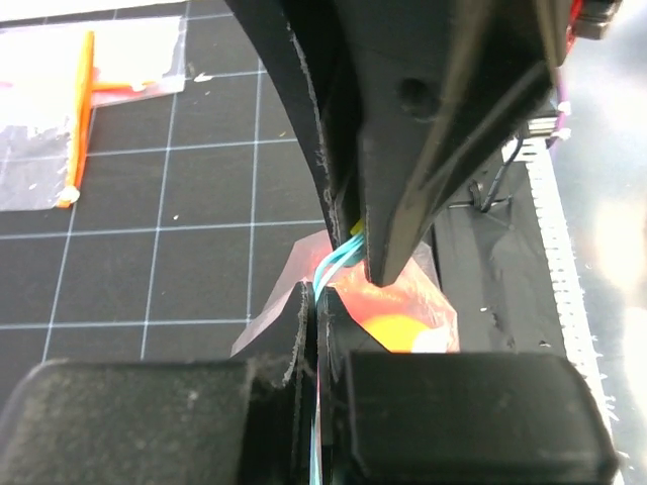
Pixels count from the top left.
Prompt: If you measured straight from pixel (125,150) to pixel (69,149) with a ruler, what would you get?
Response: roughly 7.2 cm

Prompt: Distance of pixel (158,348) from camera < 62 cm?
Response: Yes.

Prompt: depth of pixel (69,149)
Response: Its depth is about 48.3 cm.

